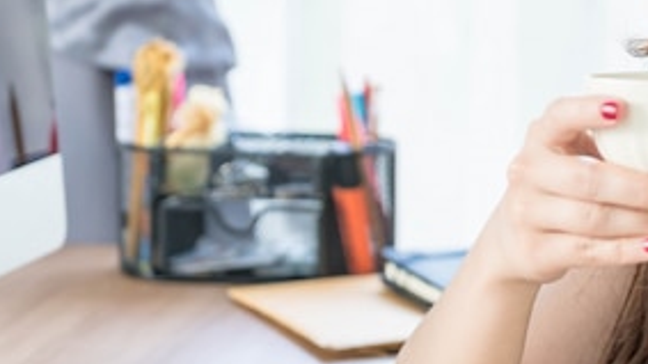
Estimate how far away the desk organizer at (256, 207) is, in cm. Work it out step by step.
Endpoints: (120, 203), (395, 203)
True size ≈ 29.5 cm
Apparent size = 395 − 120 = 275 px
Focal length ≈ 1730 px
Depth = focal length × true size ÷ apparent size = 1730 × 29.5 ÷ 275 = 185.6 cm
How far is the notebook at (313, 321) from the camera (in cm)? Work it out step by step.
Endpoints: (227, 290), (424, 314)
True size ≈ 19.5 cm
Apparent size = √((424 − 227)² + (314 − 290)²) = 198 px
Depth = focal length × true size ÷ apparent size = 1730 × 19.5 ÷ 198 = 170.4 cm
